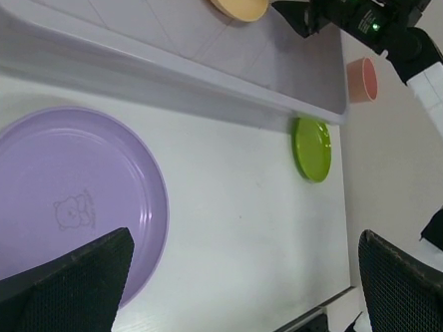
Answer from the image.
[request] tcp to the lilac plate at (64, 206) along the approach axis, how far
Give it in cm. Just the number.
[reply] 13.6
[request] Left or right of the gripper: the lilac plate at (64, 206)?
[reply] left
